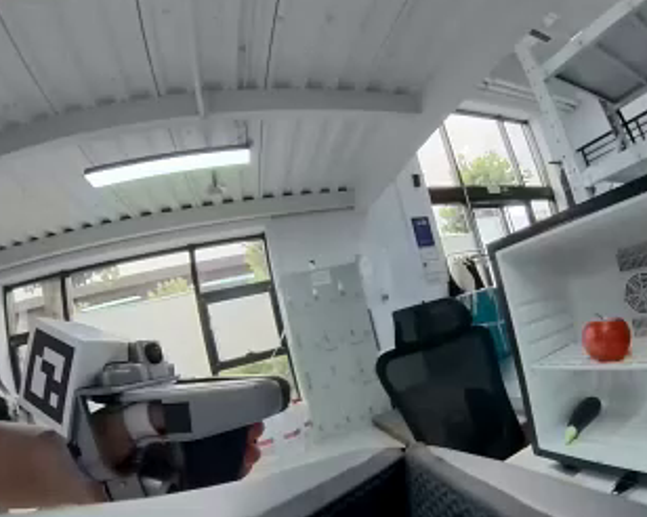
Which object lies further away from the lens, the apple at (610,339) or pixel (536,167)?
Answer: Pixel (536,167).
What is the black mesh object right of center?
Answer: An office chair
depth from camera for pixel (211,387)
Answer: ~0.6 ft.
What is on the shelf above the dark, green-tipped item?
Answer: A red apple is on the shelf above it.
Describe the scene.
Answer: This is a bright indoor workspace with a white corrugated ceiling, a long ceiling light and large windows. A hand on the left holds a device with a black-and-white square marker, and a black chair stands near the middle. On the right, an open white compartment with a dark frame holds a red apple and a dark eggplant-like item.
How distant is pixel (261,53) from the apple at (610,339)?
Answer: ~7.5 ft.
